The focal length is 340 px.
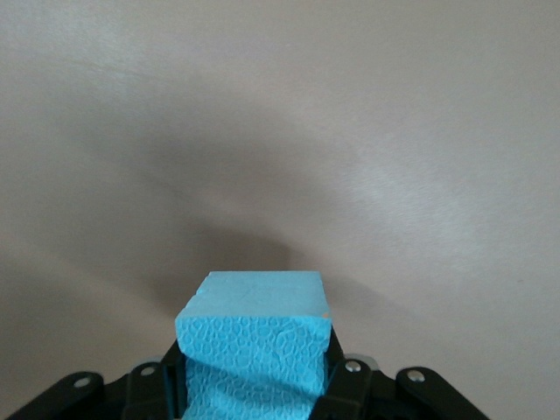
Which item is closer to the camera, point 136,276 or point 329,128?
point 329,128

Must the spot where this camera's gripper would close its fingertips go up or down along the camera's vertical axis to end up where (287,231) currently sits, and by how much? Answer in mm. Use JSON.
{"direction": "up", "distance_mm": 47}

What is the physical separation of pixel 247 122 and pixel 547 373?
0.809ft

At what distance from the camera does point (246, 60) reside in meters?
0.203

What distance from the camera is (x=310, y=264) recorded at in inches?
8.51

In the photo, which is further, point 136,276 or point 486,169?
point 136,276

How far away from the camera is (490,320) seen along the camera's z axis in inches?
8.36

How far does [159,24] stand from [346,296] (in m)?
0.204

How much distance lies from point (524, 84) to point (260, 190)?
16.6 centimetres

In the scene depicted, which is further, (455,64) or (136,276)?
(136,276)

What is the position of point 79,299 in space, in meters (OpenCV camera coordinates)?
(-0.139, 0.060, 0.230)

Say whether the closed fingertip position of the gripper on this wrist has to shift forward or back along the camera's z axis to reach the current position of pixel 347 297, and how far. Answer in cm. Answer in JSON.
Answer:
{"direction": "forward", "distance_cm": 5.3}

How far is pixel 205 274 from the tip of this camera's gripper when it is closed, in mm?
73

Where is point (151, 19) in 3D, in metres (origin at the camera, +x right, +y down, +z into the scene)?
(-0.079, -0.117, 0.204)

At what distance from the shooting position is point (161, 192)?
217 millimetres

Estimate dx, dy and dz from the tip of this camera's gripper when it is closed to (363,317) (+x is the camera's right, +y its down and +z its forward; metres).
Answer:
(0.063, 0.009, 0.054)

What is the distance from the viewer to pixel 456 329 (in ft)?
0.704

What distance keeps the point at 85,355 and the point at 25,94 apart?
0.589 ft

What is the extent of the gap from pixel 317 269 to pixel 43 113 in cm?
20.2

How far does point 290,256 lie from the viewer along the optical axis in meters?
0.216

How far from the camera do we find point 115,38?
0.207 m

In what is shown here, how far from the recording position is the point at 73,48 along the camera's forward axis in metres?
0.209

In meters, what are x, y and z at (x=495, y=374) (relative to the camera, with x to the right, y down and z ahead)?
(0.138, 0.105, 0.216)

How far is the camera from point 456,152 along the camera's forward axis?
7.93 inches

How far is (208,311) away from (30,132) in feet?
0.612
